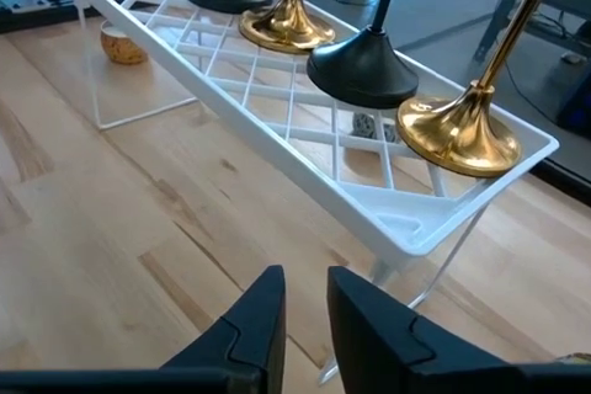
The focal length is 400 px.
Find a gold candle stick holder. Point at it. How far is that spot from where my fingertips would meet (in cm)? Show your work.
Where the fingertips would meet: pixel (316, 288), depth ≈ 10.9 cm
Gold candle stick holder: pixel (280, 28), depth ≈ 26.3 cm
Forward = object depth − fingertip depth = 26.3 − 10.9 = 15.4 cm
Right of the fingertips ≈ -0.8 cm
Down from the fingertips ≈ -14.4 cm
Total distance = √(forward² + right² + down²) = √(15.4² + (-0.8)² + (-14.4)²) = 21.1 cm
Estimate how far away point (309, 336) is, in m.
0.285
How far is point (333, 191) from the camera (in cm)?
16.4
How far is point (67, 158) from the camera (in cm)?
37.4
